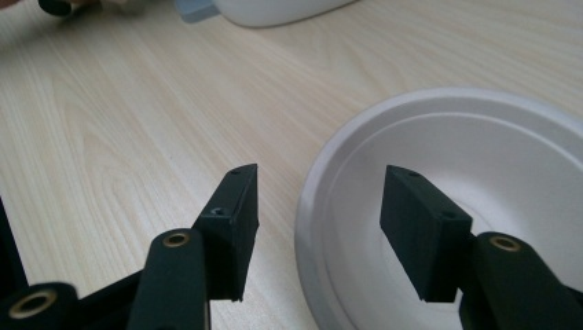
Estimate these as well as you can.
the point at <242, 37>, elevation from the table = 0.000 m.
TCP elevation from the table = 0.059 m.
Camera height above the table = 0.163 m.
